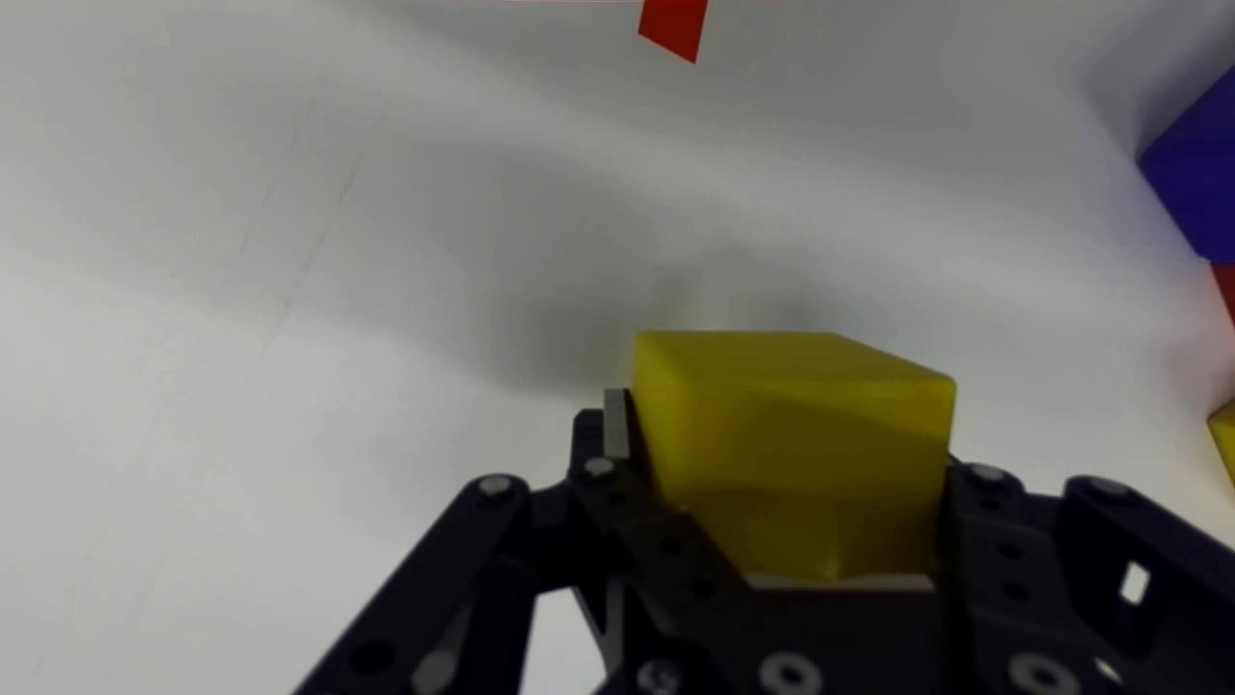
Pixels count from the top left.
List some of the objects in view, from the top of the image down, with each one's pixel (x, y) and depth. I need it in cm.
blue block: [1191, 166]; 20.6 cm
red block: [1224, 273]; 23.1 cm

